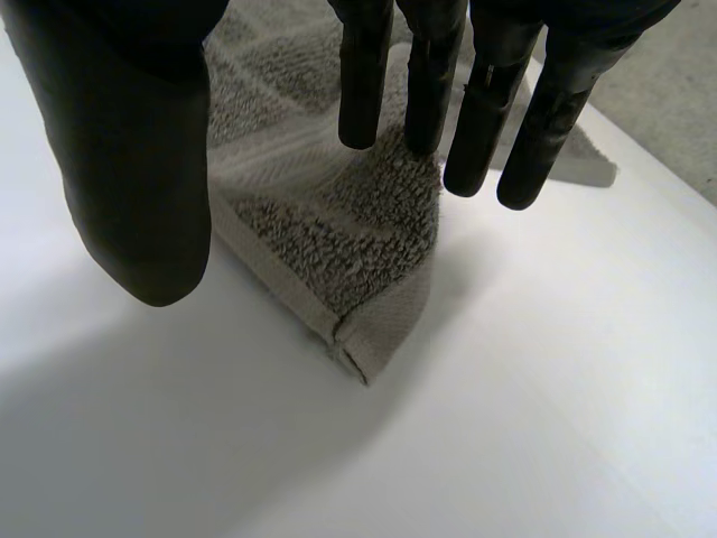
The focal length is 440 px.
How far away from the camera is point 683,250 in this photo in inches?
17.34

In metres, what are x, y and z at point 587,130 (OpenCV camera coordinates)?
(0.281, -0.162, 0.528)

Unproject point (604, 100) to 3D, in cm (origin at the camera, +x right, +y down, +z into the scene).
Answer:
(33.0, -21.8, 57.9)

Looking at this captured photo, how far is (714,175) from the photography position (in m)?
0.534

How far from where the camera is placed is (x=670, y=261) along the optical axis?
418 mm

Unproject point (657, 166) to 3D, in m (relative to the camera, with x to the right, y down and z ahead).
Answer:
(0.378, -0.124, 0.546)

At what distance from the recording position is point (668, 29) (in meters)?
0.517

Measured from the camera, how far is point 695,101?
523mm

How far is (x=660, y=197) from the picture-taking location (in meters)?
0.495

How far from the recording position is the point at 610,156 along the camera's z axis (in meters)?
0.510

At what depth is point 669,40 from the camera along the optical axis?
520 millimetres

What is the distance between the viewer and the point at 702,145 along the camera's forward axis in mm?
532
